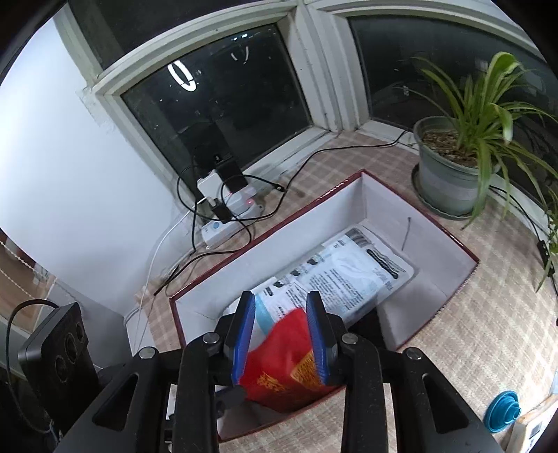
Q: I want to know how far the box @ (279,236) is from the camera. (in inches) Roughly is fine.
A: 10 inches
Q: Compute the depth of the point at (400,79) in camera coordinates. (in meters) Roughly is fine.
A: 0.30 meters
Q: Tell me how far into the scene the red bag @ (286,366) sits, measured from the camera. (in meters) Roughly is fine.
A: 0.18 meters
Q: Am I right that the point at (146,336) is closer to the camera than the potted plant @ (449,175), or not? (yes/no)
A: No
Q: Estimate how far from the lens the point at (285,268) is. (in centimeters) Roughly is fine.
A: 30 centimeters
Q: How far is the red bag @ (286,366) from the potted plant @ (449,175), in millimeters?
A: 309 millimeters
